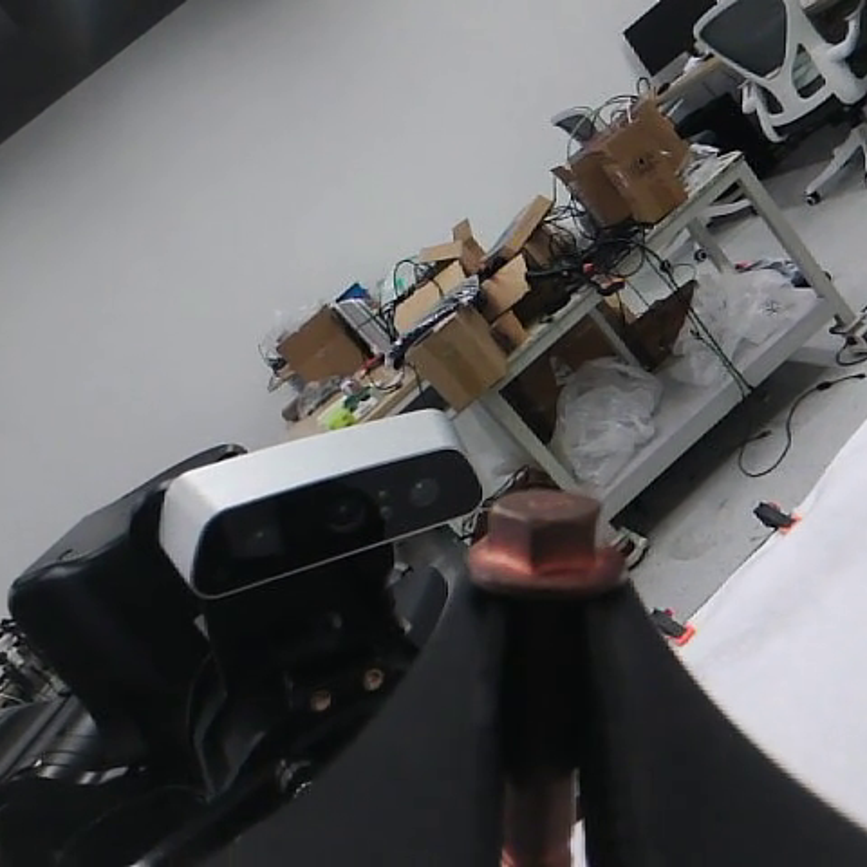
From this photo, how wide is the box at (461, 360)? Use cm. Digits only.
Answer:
20.5
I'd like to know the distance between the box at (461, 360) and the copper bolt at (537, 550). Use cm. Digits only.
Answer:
217.5
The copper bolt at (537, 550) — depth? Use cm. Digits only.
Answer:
10.4
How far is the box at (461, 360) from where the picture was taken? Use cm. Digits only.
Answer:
226.9
